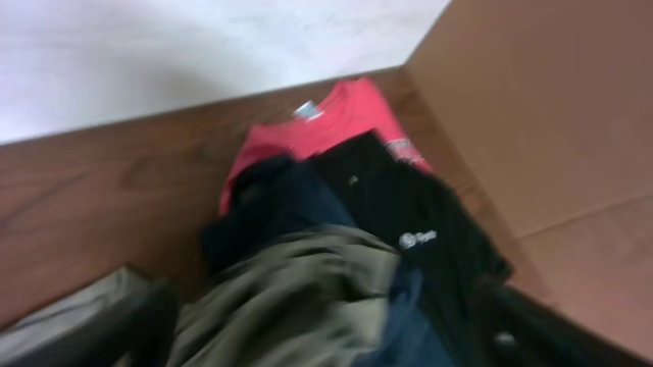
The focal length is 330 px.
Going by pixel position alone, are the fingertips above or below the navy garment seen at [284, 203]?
The fingertips appear below the navy garment seen at [284, 203] in the image.
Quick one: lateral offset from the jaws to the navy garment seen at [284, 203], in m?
0.051 meters left.
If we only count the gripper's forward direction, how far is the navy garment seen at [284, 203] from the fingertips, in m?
Something like 0.291 meters.
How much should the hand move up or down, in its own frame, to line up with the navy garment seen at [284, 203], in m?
Go 0.123 meters down.
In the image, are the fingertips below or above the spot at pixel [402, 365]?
The fingertips appear above the spot at pixel [402, 365] in the image.
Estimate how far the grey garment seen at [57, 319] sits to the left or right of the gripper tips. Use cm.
Around 28.0 centimeters left.
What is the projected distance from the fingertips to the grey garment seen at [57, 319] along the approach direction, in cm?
Around 17.9 centimeters forward.
